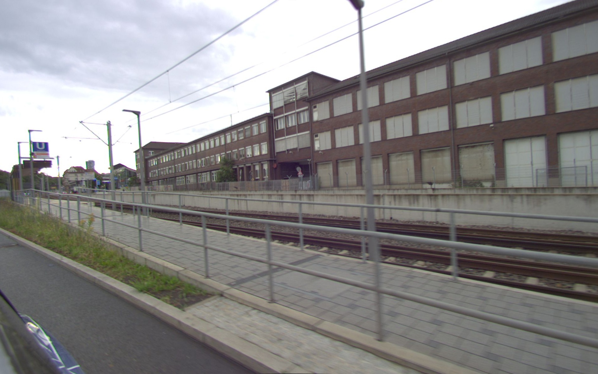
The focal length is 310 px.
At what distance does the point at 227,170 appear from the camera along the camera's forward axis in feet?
210

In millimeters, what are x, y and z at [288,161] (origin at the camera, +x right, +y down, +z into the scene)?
(-985, -3995, 53501)

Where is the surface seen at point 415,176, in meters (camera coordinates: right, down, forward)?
(14.20, -1.03, 36.30)

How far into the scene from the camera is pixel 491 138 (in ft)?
101

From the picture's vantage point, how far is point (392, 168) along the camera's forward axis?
1525 inches

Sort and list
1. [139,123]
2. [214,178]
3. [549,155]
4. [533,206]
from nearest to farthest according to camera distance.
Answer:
[533,206], [139,123], [549,155], [214,178]

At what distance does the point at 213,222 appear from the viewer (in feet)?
52.8

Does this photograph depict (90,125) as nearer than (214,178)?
Yes

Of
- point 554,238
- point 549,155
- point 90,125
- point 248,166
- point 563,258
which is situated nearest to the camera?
point 563,258

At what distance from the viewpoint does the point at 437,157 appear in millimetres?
34775

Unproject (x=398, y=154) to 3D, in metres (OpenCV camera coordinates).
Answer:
(12.77, -3.71, 38.03)

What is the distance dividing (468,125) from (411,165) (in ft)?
24.1

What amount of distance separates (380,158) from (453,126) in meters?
9.42

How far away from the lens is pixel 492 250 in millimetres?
7462

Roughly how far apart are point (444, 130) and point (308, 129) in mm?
21342

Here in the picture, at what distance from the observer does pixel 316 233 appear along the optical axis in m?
11.2

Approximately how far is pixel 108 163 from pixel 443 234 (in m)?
27.1

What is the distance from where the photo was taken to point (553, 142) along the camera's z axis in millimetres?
27455

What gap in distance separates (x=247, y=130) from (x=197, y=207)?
37063 millimetres

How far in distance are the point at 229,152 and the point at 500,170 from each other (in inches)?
1978

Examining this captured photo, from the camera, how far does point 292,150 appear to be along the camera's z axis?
172ft

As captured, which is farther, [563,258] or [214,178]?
[214,178]

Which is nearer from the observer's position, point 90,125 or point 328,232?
point 328,232
